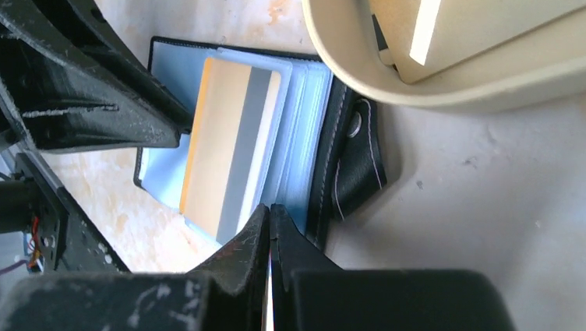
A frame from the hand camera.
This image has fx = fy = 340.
Would you say the spot at x=254, y=276 is behind the spot at x=222, y=96, depth-wise, from the camera's view? Return a boolean.
false
Tell me the distance from the viewpoint to the spot at x=452, y=95. Tell me briefly.
Roughly 7.3 centimeters.
Tell me the distance from the viewpoint to the spot at x=249, y=41. Tell me briefly.
Looks like 17.2 centimeters.
